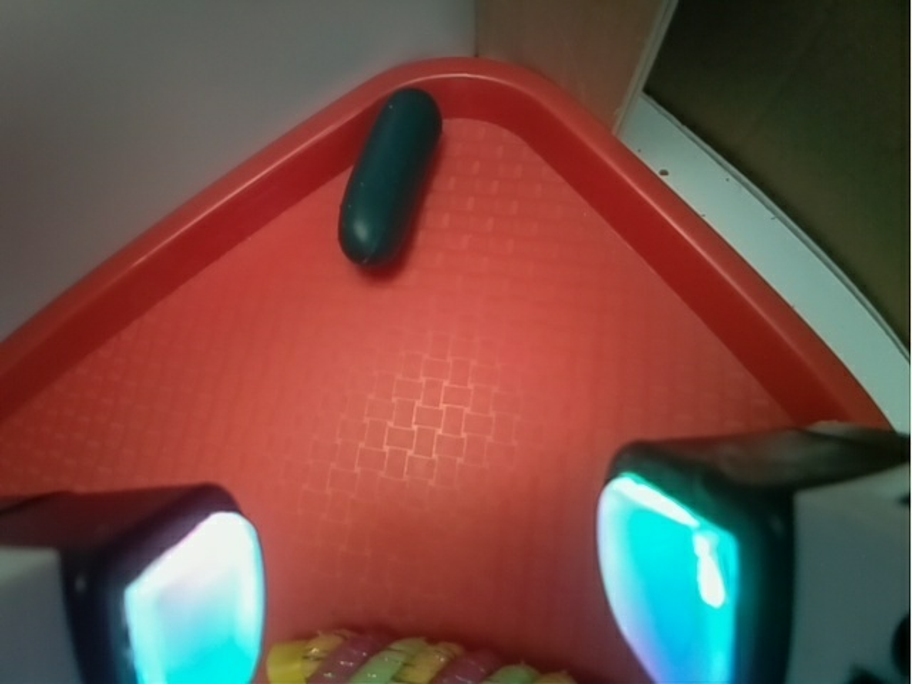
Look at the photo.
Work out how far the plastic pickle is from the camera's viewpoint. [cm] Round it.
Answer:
about 16cm
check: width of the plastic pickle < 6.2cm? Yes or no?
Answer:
yes
